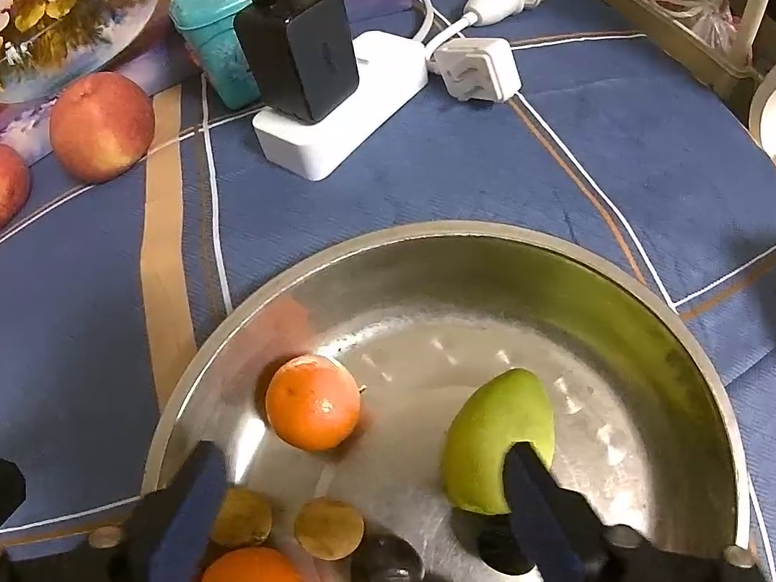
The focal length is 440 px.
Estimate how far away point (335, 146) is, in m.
0.229
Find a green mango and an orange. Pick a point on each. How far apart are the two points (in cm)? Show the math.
Green mango: at (490, 435), depth ~ 13.8 cm
Orange: at (313, 403), depth ~ 15.7 cm
Gap across the image ~ 6.0 cm
Depth gap = 15.7 - 13.8 = 1.9 cm
Straight-line distance = sqrt(gap across the image**2 + depth gap**2) = sqrt(6.0**2 + 1.9**2) = 6.3 cm
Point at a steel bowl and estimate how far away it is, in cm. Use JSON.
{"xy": [716, 407], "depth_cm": 12.9}
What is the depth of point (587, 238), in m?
0.199
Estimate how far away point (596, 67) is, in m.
0.255
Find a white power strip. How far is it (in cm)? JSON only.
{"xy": [342, 118], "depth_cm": 22.0}
